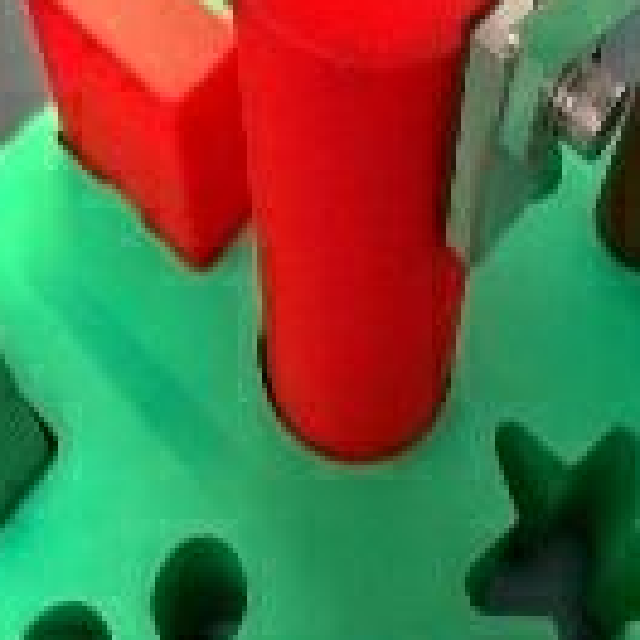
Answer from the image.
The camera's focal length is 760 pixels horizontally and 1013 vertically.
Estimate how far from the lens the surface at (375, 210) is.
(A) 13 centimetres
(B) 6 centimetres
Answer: A
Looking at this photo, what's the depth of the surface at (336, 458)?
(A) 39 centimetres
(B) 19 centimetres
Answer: B
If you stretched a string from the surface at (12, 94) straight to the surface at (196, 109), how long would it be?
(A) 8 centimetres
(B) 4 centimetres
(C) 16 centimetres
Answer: C
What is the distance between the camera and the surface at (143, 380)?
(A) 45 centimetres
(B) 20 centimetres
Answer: B
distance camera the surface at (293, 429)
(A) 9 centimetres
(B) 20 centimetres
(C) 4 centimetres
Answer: B
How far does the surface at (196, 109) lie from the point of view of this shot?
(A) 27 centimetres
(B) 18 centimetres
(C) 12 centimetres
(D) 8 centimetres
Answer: B
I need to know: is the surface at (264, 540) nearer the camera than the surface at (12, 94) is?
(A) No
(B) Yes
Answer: B
